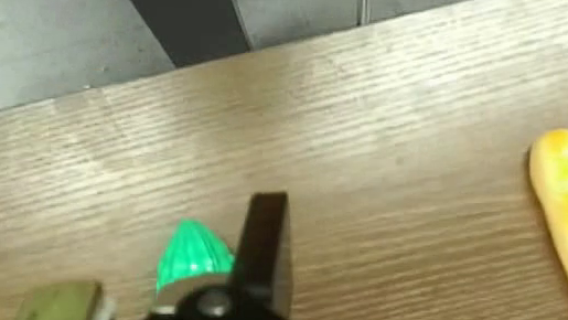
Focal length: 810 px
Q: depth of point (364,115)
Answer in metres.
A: 0.378 m
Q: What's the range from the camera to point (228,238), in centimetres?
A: 37.4 cm
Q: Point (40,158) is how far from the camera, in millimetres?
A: 386 mm
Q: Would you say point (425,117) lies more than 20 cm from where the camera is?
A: yes
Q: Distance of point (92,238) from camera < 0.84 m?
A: yes
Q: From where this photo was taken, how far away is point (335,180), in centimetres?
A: 37.4 cm
